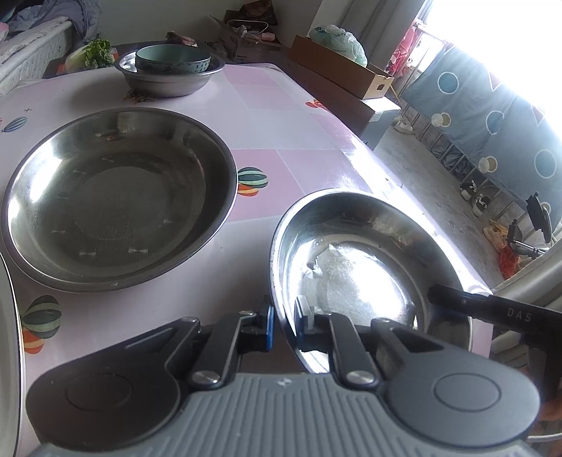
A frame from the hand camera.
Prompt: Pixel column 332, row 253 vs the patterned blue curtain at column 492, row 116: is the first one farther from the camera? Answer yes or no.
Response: No.

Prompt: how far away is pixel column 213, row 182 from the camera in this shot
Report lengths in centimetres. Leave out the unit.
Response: 19.9

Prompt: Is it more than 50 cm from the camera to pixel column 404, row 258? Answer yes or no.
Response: No.

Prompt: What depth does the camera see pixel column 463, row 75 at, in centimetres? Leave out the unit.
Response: 149.6

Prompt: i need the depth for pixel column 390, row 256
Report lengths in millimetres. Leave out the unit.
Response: 217

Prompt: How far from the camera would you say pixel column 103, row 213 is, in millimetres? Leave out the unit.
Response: 169

